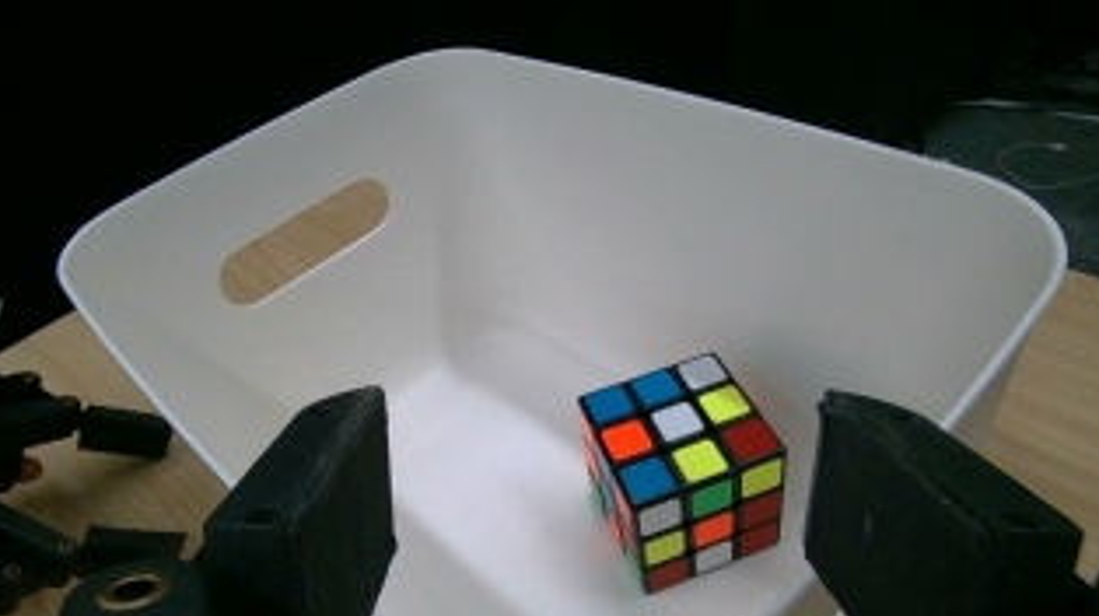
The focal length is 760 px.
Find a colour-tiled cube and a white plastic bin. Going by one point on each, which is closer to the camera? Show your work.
Colour-tiled cube: pixel (684, 449), depth ≈ 25.8 cm
White plastic bin: pixel (628, 225), depth ≈ 30.1 cm
Depths: 25.8 < 30.1
Answer: colour-tiled cube
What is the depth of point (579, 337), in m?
0.371
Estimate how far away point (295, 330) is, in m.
0.332
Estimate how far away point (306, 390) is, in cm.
34.8
